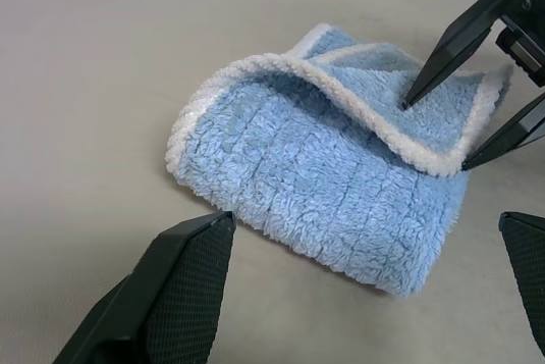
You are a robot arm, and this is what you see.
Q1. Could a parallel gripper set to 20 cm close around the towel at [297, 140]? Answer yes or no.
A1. Yes.

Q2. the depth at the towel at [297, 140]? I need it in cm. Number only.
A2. 17.1

